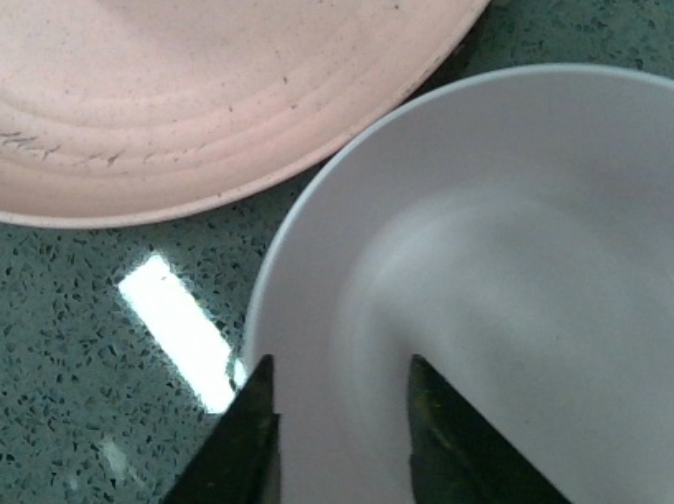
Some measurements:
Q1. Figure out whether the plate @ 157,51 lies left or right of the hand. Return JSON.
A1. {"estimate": "left"}

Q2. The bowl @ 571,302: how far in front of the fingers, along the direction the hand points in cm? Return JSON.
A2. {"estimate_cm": 5.4}

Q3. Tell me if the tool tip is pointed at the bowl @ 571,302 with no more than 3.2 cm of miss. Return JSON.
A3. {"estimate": false}

